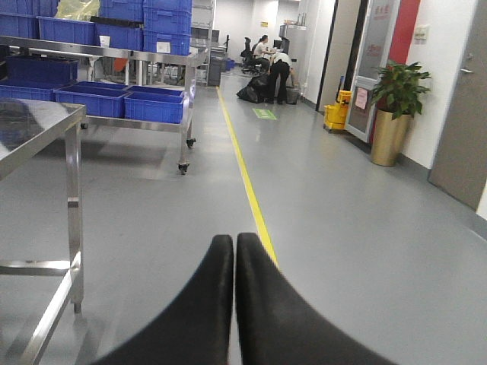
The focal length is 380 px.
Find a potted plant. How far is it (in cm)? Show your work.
Pixel: (396, 93)
Endpoints: (380, 164), (408, 65)
Size in the image = √((408 − 380)² + (164 − 65)²) = 103 px
True size ≈ 95.5 cm
Depth = focal length × true size ÷ size in the image = 380 × 95.5 ÷ 103 = 352.3 cm
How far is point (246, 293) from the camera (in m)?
0.088
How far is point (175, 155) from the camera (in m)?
3.327
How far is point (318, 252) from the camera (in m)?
2.040
